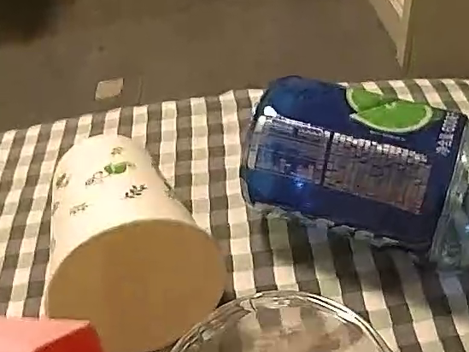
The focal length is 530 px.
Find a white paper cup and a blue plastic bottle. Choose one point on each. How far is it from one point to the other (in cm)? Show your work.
White paper cup: at (136, 269), depth ≈ 18.3 cm
Blue plastic bottle: at (397, 173), depth ≈ 20.3 cm
Gap in the image plane ≈ 10.4 cm
Depth gap = 20.3 − 18.3 = 2.0 cm
Total distance = √(gap in the image plane² + depth gap²) = √(10.4² + 2.0²) = 10.6 cm
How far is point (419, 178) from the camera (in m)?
0.20
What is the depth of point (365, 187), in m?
0.21
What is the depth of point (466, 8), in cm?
112.1
